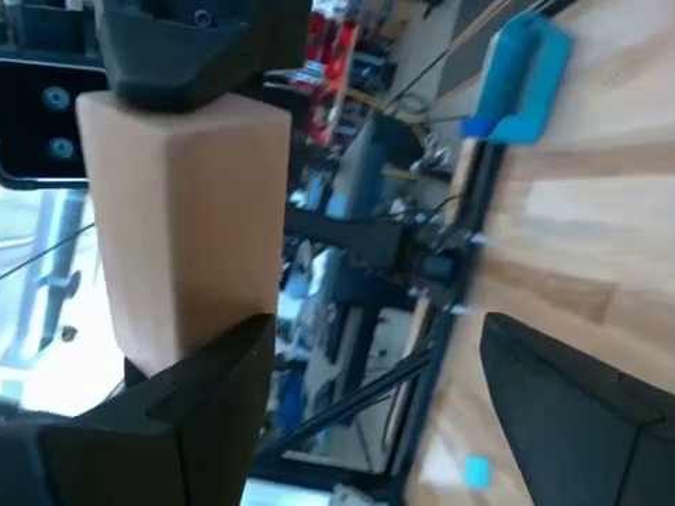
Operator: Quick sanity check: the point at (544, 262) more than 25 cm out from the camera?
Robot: yes
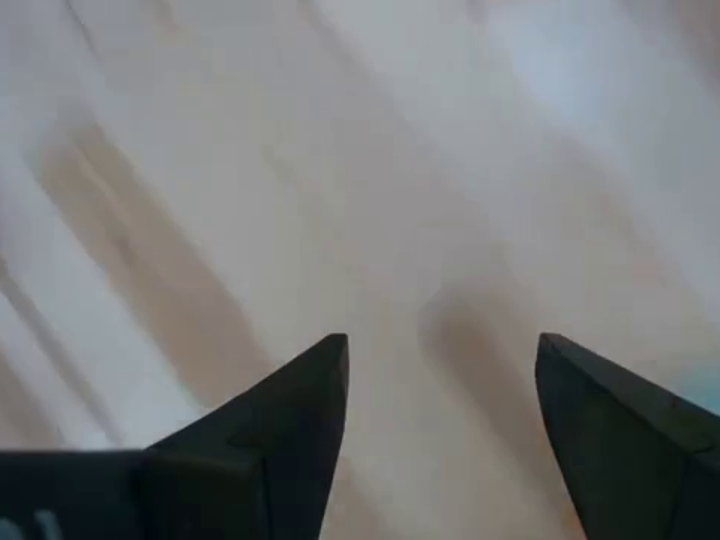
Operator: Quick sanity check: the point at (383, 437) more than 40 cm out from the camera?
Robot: no
